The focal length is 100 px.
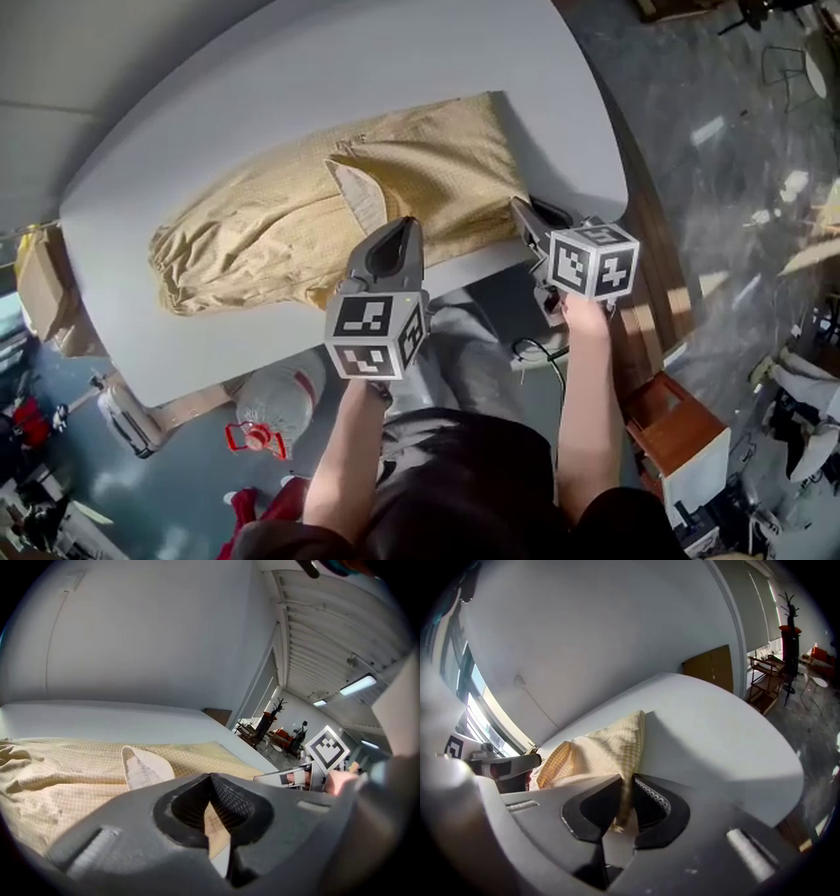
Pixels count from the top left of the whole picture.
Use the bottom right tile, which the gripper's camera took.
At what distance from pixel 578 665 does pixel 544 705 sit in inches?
16.29

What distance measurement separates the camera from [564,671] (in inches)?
20.56

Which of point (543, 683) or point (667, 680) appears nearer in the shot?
point (667, 680)

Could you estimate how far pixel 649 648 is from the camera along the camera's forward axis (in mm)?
513

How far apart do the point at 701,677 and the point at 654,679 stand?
0.48 m

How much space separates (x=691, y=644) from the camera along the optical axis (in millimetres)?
503

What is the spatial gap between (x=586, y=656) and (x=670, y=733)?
25.14 inches

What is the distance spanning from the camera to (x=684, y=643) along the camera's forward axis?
499mm

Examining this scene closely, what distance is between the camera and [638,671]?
58.3 centimetres

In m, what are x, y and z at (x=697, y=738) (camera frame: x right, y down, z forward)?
(0.107, 0.019, 0.137)

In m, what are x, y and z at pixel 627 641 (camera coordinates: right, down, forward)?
(-0.009, -0.499, 0.479)

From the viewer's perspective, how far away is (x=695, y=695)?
20.8 cm

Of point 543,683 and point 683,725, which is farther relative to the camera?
point 543,683

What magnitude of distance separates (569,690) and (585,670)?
0.591 ft

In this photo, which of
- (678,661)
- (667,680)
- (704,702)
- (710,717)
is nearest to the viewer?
(710,717)

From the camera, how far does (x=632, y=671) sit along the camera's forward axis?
0.58m

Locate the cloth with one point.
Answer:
[611,744]

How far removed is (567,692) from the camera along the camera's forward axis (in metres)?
0.59
